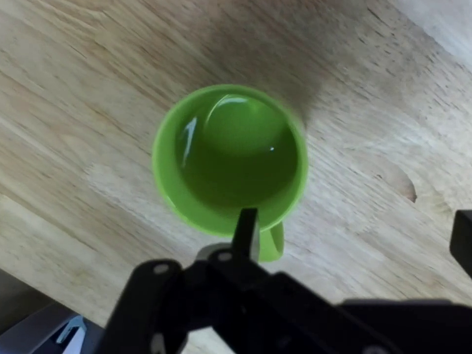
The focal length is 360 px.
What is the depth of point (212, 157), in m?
0.282
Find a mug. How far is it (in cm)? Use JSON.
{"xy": [237, 147], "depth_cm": 28.6}
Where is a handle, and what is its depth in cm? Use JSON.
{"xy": [272, 245], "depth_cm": 22.9}
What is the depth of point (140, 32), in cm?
26.6
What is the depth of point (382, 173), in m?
0.292
